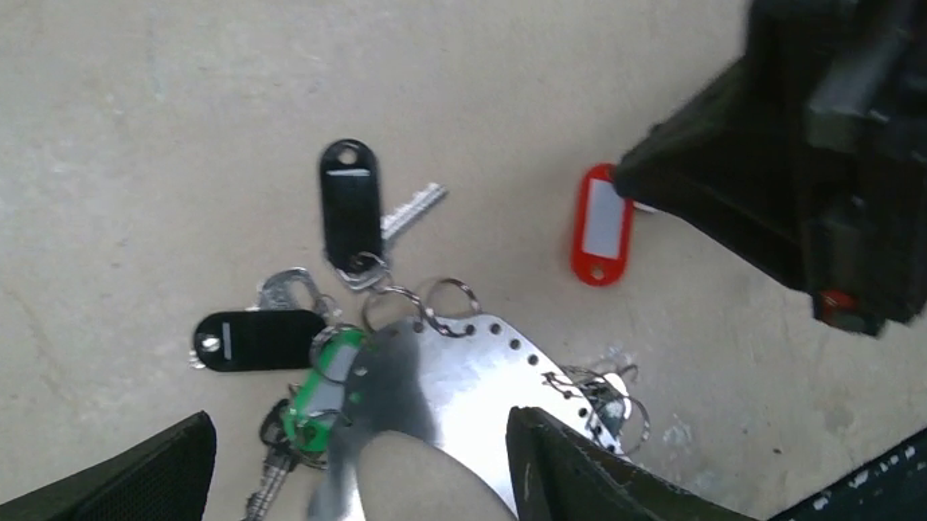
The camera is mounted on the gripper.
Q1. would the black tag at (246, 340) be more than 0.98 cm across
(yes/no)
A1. Yes

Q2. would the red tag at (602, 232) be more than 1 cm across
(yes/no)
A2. Yes

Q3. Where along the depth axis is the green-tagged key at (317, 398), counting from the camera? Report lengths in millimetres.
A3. 210 mm

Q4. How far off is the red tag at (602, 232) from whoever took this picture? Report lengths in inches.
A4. 8.7 in

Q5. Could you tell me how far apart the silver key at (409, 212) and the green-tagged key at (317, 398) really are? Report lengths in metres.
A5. 0.077 m

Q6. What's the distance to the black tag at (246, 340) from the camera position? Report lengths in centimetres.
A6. 20.7 cm

